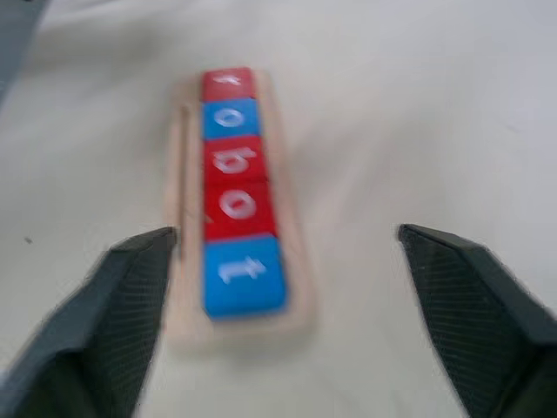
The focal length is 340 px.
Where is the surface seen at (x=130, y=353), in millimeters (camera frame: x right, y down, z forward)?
(-29, 29, 69)

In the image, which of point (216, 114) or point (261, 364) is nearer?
point (261, 364)

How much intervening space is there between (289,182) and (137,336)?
128 mm

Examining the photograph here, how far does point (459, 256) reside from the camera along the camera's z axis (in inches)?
2.91

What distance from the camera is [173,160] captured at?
200 millimetres

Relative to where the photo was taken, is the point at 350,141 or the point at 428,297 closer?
the point at 428,297

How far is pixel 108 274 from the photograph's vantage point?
0.068 meters

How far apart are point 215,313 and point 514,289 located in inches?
3.88

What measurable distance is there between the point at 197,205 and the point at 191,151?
40 mm

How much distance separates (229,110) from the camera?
20.1cm

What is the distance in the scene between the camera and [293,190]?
18.3 cm

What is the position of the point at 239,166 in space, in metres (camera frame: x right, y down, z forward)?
(-0.017, -0.022, 0.176)

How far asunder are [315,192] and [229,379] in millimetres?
98

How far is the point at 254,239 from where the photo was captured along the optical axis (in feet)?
0.487

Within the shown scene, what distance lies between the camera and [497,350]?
63 millimetres

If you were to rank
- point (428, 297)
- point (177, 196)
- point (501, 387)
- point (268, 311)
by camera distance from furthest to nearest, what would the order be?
1. point (177, 196)
2. point (268, 311)
3. point (428, 297)
4. point (501, 387)

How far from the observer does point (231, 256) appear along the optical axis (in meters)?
0.144

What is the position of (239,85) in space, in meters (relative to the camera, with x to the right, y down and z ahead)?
(-0.021, -0.077, 0.213)

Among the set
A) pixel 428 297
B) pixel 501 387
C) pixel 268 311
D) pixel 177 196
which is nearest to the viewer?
pixel 501 387

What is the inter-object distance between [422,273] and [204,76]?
189 mm

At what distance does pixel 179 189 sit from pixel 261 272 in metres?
0.076

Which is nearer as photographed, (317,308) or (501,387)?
(501,387)

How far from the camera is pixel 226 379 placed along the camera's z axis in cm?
13.2
